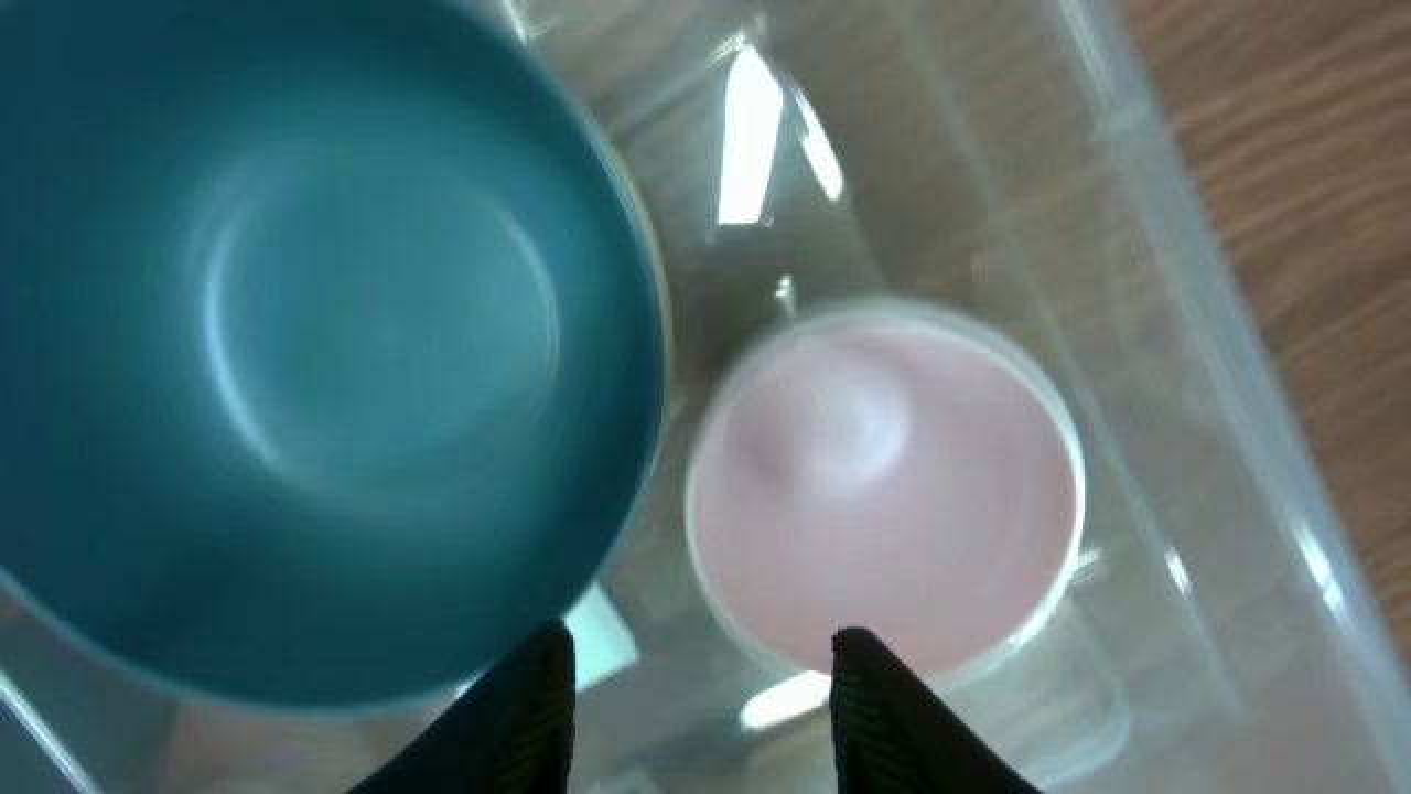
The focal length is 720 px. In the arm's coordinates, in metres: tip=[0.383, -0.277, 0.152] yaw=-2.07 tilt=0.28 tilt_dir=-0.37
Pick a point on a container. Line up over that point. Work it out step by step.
Container: at (885, 146)
Where the gripper would land: (722, 416)
Gap right in the picture ≈ 0.051 m
Gap up in the picture ≈ 0.090 m
Picture right, in the arm's axes = (cos(yaw), sin(yaw)) = (cos(-2.07), sin(-2.07)) = (-0.479, -0.878)
Picture up, in the arm's axes = (-sin(yaw), cos(yaw)) = (0.878, -0.479)
Move = gap right × picture right + gap up × picture up = 0.051 × (-0.479, -0.878) + 0.090 × (0.878, -0.479) = (0.055, -0.088) m
Goal = tip + move = (0.383, -0.277) + (0.055, -0.088) = (0.438, -0.365) m
Length of the move = √(0.055² + (-0.088)²) = 0.104 m
Lined up before the move (within 0.02 m)? 0.104 ≥ 0.02, so no
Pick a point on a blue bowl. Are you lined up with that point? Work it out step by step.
Blue bowl: at (336, 323)
Where the gripper would land: (722, 416)
Gap right in the picture ≈ -0.114 m
Gap up in the picture ≈ 0.034 m
Picture right, in the arm's axes = (cos(yaw), sin(yaw)) = (cos(-2.07), sin(-2.07)) = (-0.479, -0.878)
Picture up, in the arm's axes = (-sin(yaw), cos(yaw)) = (0.878, -0.479)
Move = gap right × picture right + gap up × picture up = -0.114 × (-0.479, -0.878) + 0.034 × (0.878, -0.479) = (0.084, 0.084) m
Goal = tip + move = (0.383, -0.277) + (0.084, 0.084) = (0.467, -0.193) m
Length of the move = √(0.084² + 0.084²) = 0.119 m
Lined up (within 0.02 m)? 0.119 ≥ 0.02, so no
